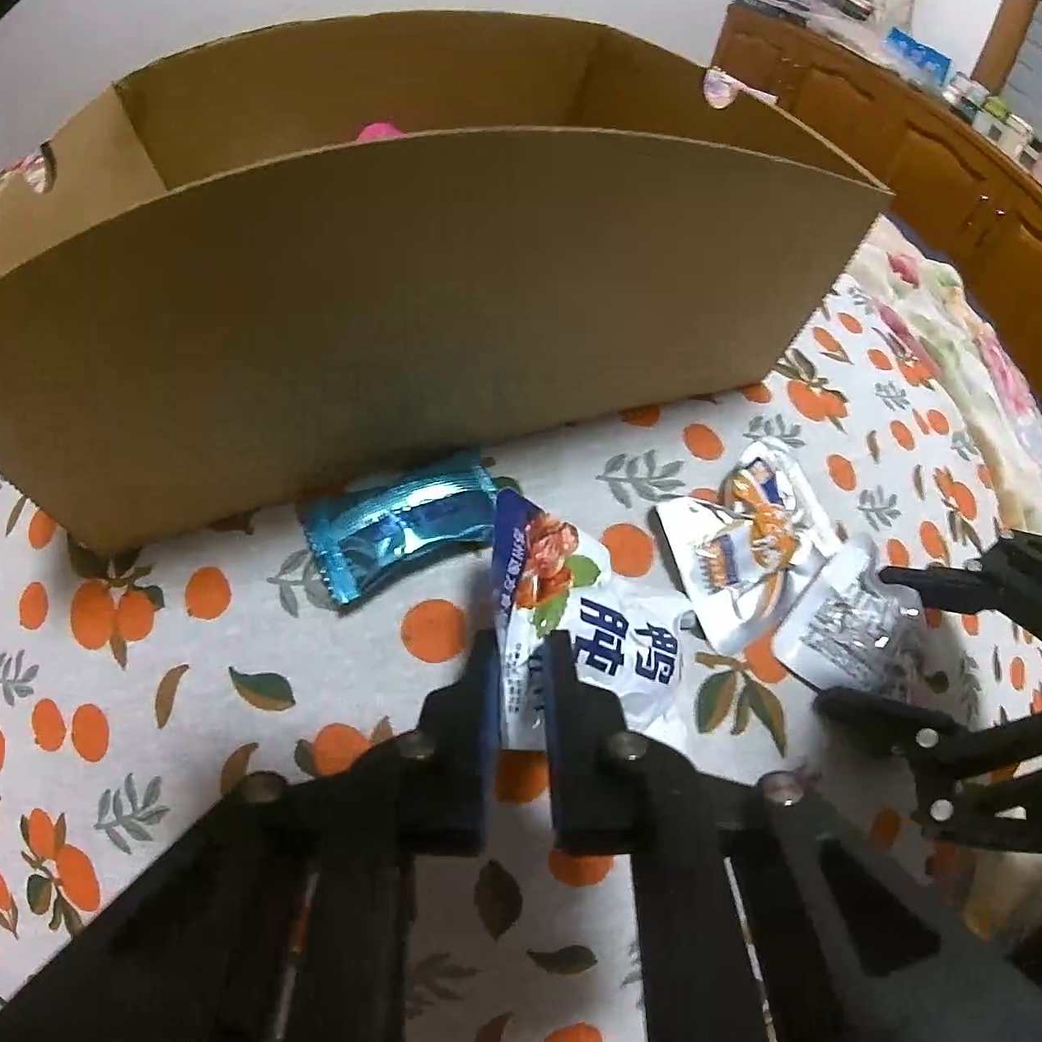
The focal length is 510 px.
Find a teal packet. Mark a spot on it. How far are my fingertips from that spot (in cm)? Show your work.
Where the fingertips would meet: at (526, 650), depth: about 13.1 cm
Teal packet: at (369, 534), depth: about 15.6 cm
Forward = object depth - fingertip depth = 15.6 - 13.1 = 2.5 cm
Right of the fingertips: about -5.0 cm
Down from the fingertips: about -3.0 cm
Straight-line distance = sqrt(forward^2 + right^2 + down^2) = sqrt(2.5^2 + (-5.0)^2 + (-3.0)^2) = 6.3 cm
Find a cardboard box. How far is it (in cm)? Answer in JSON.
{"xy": [241, 307], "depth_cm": 8.9}
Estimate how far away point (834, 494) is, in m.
0.212
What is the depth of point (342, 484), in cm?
17.5
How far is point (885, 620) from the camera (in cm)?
16.1
